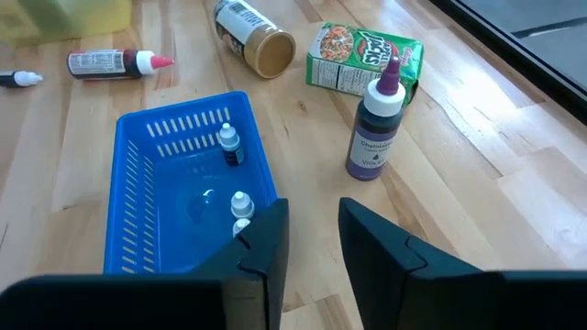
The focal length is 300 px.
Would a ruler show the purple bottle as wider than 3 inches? No
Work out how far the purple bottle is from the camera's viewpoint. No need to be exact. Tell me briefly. About 9 inches from the camera.
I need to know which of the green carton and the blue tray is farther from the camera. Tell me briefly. I'd go with the green carton.
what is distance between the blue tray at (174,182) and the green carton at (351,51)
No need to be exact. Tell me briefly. It's about 9 inches.
